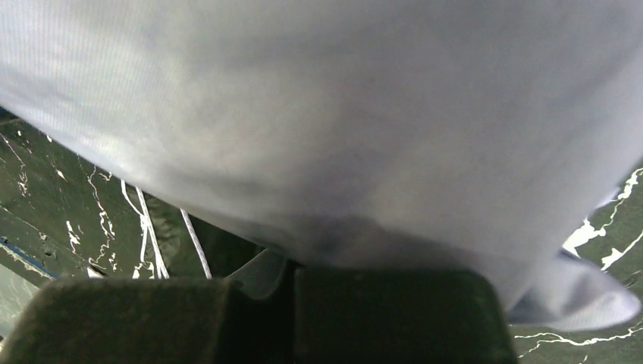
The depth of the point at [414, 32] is ninety-one millimetres.
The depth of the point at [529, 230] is one hundred one millimetres.
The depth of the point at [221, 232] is one hundred ninety-three millimetres.
